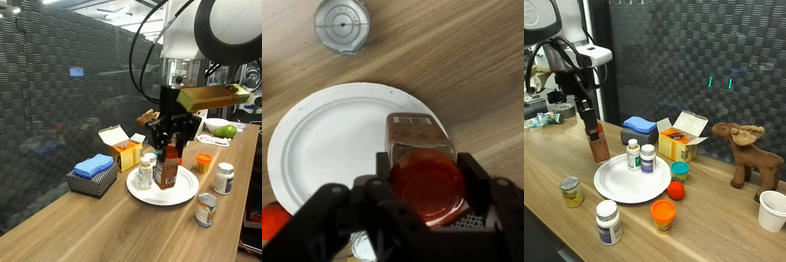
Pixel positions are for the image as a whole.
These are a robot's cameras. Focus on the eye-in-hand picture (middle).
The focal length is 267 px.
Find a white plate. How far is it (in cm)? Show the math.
Position in the image: (330, 145)
Endpoints: (269, 178), (408, 94)
Apparent size = √((408 − 269)² + (178 − 94)²) = 162 px
True size ≈ 18.9 cm
Distance = focal length × true size ÷ apparent size = 267 × 18.9 ÷ 162 = 31.1 cm
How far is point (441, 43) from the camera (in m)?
0.279
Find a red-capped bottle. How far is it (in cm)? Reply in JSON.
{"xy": [422, 154], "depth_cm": 14.9}
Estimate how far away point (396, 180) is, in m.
0.145
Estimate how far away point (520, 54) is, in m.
0.285
